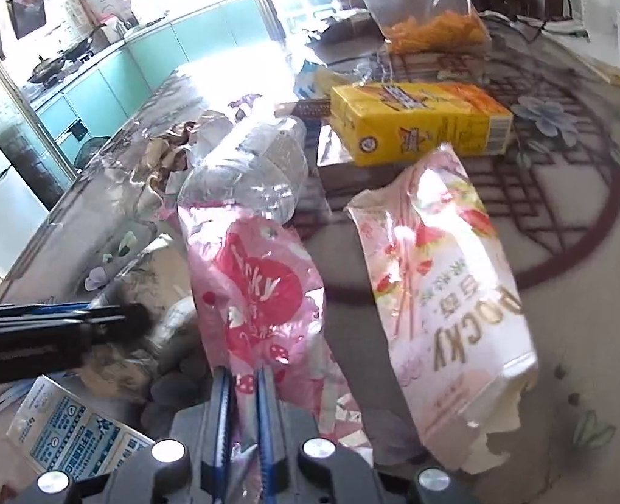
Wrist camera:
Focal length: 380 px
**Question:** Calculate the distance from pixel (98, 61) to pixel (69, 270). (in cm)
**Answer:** 249.0

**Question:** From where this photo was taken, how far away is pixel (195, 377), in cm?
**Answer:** 19.3

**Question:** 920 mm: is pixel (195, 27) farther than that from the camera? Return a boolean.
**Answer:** true

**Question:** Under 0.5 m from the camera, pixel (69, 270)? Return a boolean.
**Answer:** true

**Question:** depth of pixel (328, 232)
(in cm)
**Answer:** 25.2

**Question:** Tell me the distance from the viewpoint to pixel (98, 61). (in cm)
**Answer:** 203.8

